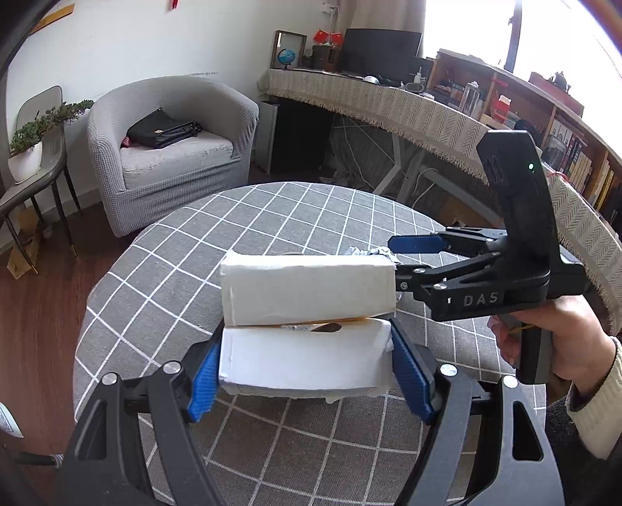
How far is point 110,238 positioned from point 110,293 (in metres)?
1.048

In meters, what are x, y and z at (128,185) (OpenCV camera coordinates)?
(-0.636, -0.256, 0.636)

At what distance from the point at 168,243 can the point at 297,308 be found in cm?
17.3

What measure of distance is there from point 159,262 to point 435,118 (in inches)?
34.05

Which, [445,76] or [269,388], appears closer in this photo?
[269,388]

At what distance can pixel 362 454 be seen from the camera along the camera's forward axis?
0.108 m

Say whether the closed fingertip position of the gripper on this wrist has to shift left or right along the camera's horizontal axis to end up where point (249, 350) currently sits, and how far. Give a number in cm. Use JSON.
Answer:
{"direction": "left", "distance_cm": 2.3}

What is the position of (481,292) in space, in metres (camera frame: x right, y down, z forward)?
(0.087, 0.017, 0.098)

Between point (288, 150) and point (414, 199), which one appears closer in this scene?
point (414, 199)

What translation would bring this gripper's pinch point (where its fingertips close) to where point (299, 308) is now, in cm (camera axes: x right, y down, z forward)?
(-0.3, -1.5, -3.6)

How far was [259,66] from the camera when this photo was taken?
114.1 cm

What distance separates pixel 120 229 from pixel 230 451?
943 mm

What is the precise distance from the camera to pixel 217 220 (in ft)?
0.800

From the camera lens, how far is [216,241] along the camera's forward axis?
0.220 m

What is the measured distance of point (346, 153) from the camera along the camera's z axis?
4.997 feet

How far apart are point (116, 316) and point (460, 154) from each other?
2.916ft

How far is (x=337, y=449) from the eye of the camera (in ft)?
0.360

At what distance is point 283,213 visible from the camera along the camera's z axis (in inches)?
10.78

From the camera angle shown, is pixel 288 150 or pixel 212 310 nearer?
pixel 212 310

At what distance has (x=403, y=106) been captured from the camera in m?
0.702

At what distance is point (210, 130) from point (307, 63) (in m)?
0.908

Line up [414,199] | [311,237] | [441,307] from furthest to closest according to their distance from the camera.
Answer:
[414,199]
[311,237]
[441,307]

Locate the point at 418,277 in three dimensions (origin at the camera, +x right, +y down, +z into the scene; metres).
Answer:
(0.063, 0.011, 0.128)

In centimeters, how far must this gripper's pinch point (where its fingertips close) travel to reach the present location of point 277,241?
12.2

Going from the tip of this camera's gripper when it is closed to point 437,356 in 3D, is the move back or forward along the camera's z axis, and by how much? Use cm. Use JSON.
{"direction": "forward", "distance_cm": 3.7}

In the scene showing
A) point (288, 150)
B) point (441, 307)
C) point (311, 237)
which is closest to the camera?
point (441, 307)

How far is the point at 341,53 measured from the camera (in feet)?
3.859
